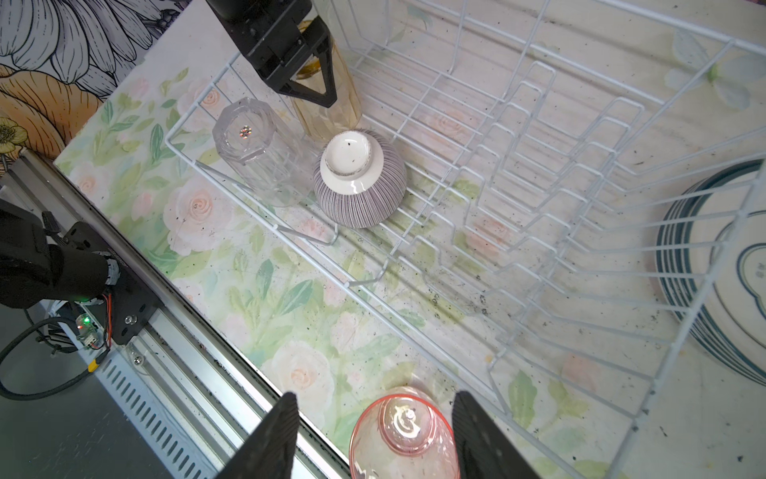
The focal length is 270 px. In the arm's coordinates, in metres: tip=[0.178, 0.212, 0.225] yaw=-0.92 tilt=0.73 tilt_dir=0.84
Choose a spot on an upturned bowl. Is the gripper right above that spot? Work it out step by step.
Upturned bowl: pixel (358, 183)
Spot straight below the gripper: (404, 350)
Error right in the picture ≈ -0.038 m
Error up in the picture ≈ 0.158 m
Picture right, in the arm's axes = (cos(yaw), sin(yaw)) = (cos(-0.92), sin(-0.92)) = (0.606, -0.796)
Picture up, in the arm's axes = (-sin(yaw), cos(yaw)) = (0.796, 0.606)
Move = error right × picture right + error up × picture up = -0.038 × (0.606, -0.796) + 0.158 × (0.796, 0.606) = (0.103, 0.126) m
Goal = tip + move = (0.178, 0.212) + (0.103, 0.126) = (0.281, 0.338) m
Distance to move = √(0.103² + 0.126²) = 0.163 m
Lined up (within 0.02 m)? 0.163 ≥ 0.02, so no
